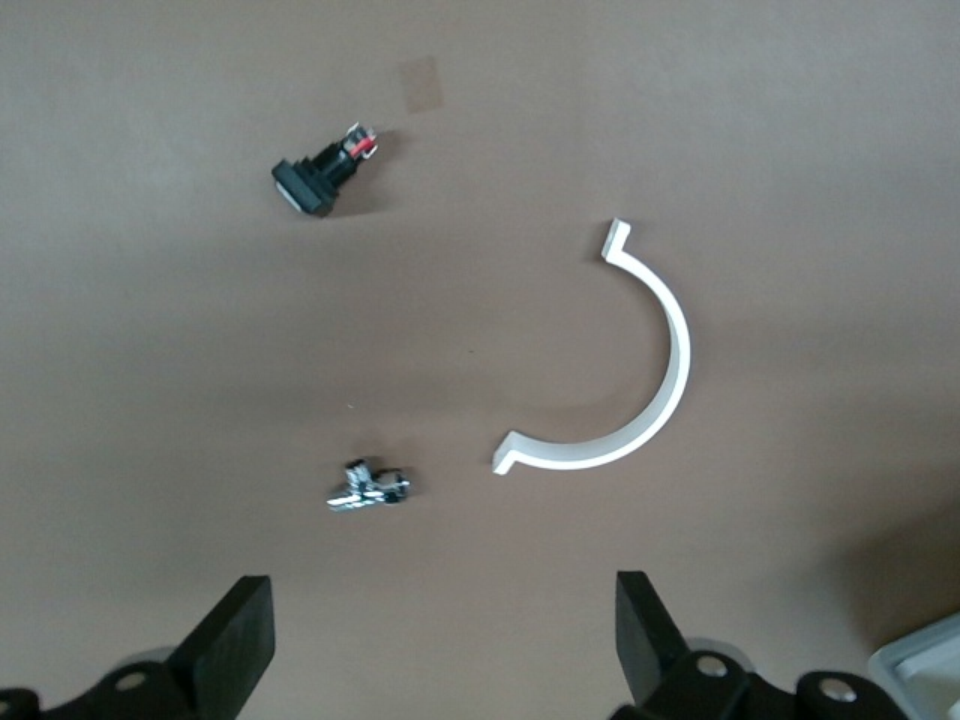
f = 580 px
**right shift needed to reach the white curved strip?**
yes

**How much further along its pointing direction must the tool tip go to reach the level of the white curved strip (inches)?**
9.9 in in the pointing direction.

